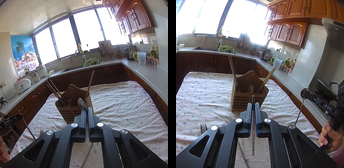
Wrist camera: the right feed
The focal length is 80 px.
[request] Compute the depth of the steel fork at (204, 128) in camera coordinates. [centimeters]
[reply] It's roughly 19.9 centimeters from the lens.
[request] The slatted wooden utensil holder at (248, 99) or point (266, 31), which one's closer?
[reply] The nearer one is the slatted wooden utensil holder at (248, 99).
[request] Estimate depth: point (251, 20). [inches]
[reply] Maybe 60.3 inches.
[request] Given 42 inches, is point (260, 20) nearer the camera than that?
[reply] no
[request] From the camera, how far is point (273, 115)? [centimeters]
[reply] I'd estimate 40.3 centimeters.
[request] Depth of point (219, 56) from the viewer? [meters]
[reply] Its depth is about 1.075 meters.
